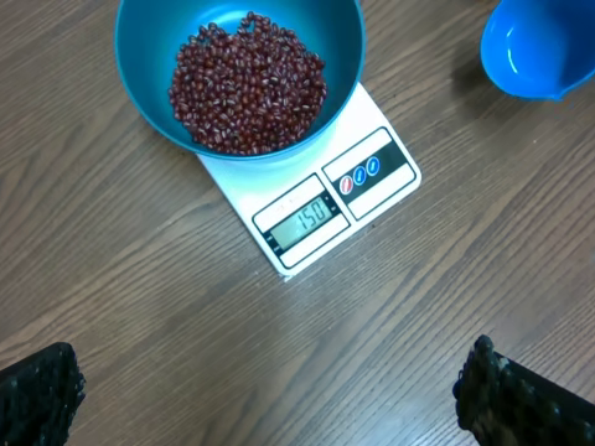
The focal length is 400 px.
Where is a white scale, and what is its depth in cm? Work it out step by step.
Pixel: (308, 196)
Opposite edges: (242, 219), (386, 120)
Span in pixels = sqrt((386 - 242)^2 + (219 - 120)^2) = 175 px
Actual span: about 15.3 cm
Distance = focal length * actual span / span in pixels = 400 * 15.3 / 175 = 35.0 cm
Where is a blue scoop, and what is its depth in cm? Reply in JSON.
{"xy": [550, 37], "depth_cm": 31.7}
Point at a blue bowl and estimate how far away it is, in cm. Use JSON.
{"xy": [156, 24], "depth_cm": 30.3}
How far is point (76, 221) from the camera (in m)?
0.356
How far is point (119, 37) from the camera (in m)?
0.267
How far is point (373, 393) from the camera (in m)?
0.352
